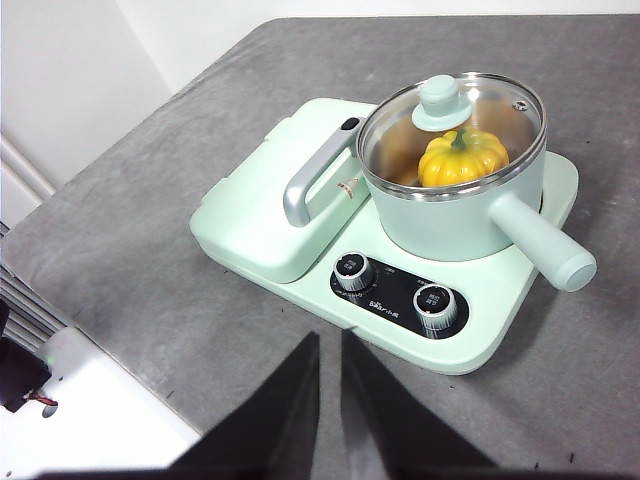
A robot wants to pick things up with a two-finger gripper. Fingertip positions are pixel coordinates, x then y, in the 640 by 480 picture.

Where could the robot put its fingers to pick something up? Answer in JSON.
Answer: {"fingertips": [[403, 316], [469, 304]]}

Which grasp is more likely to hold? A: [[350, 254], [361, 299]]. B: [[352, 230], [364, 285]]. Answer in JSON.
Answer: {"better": "A", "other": "blocked"}

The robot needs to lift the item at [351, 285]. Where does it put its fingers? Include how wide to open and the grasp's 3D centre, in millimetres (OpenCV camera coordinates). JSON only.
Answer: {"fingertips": [[346, 246], [365, 310]], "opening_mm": 80, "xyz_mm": [26, 35, 416]}

